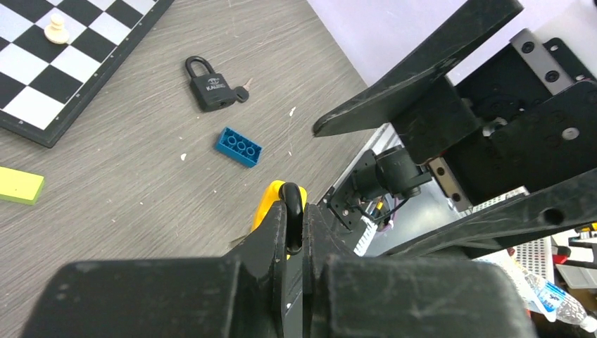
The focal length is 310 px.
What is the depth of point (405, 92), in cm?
17.8
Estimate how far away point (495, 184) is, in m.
0.187
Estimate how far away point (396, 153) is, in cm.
50.3
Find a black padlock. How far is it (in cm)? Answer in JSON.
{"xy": [214, 94], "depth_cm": 44.5}
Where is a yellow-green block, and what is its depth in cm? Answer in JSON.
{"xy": [21, 184], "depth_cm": 27.9}
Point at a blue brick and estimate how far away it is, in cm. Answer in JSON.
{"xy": [239, 148], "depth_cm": 45.5}
